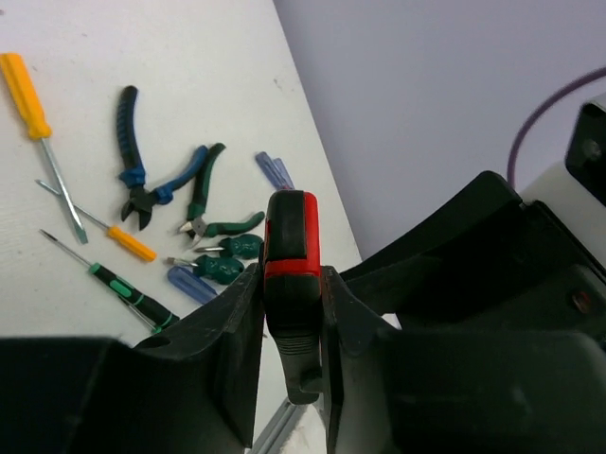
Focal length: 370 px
(1) Kindly provide the distance between the spot at <43, 140> and the spot at <121, 224>. (in centimeters)
Solution: 9.3 cm
(2) Quick check: how far is the spot at <369, 270> from the spot at <284, 338>, in centimeters?
Solution: 6.4 cm
(3) Tell me how far it is between the spot at <145, 118> and the spot at <450, 196>. (in centimeters)
Solution: 58.1 cm
(4) For this image, is the camera closer to the spot at <450, 196> or not, when compared with the spot at <145, 118>? Reply YES or NO.
Solution: NO
(5) Find the depth of the spot at <121, 224>. (in centimeters)
Solution: 34.7 cm
